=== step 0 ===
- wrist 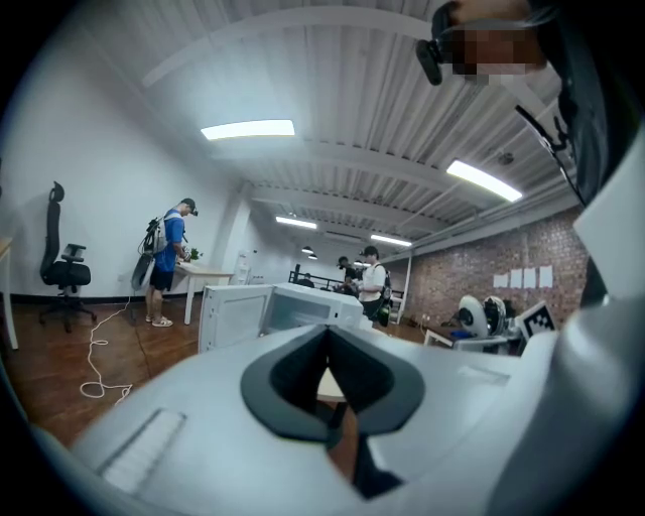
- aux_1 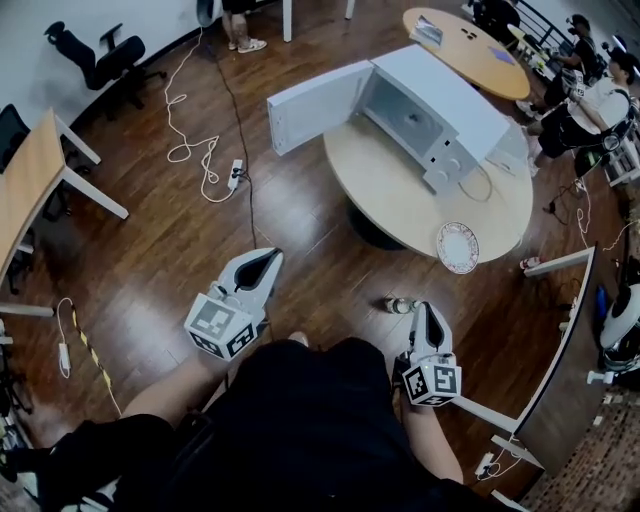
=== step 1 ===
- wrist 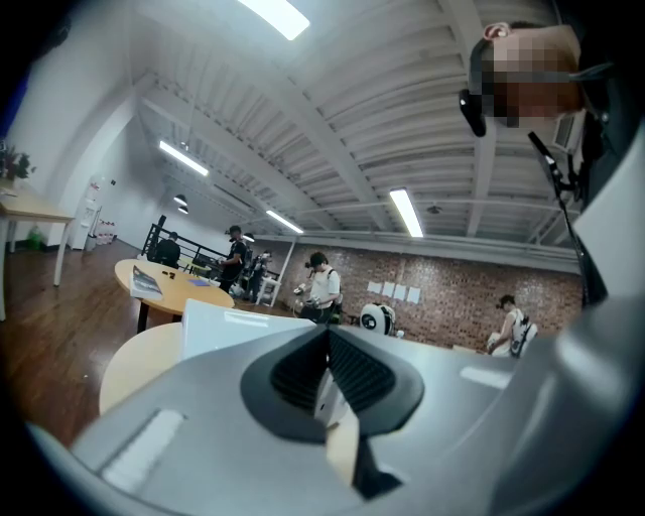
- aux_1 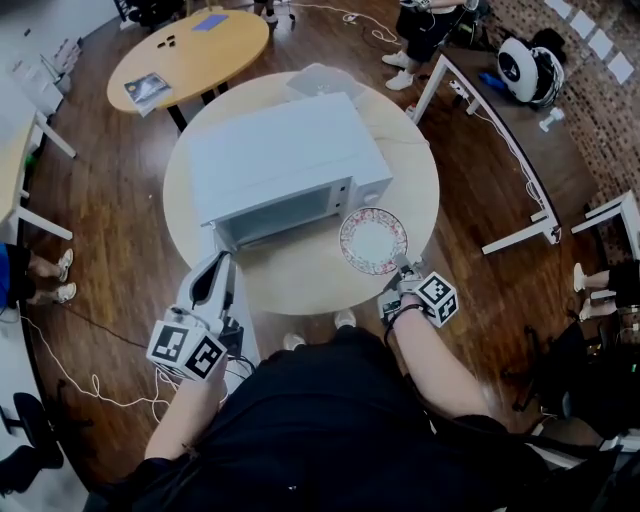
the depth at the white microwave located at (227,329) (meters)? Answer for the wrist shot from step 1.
around 0.25 m
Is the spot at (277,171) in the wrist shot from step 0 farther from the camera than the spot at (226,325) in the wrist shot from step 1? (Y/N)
Y
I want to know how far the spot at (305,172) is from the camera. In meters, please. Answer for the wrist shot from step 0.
around 2.76 m
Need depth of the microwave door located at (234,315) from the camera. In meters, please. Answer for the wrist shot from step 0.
around 0.43 m
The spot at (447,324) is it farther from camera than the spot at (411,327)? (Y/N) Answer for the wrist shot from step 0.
N
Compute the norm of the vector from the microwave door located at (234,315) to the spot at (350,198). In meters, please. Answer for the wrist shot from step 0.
around 3.40 m
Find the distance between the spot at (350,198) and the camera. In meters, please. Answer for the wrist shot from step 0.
around 3.38 m
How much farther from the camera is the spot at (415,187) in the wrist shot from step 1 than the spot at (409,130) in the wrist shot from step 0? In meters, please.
0.63 m
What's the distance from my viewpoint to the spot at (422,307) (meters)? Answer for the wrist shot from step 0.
around 3.81 m
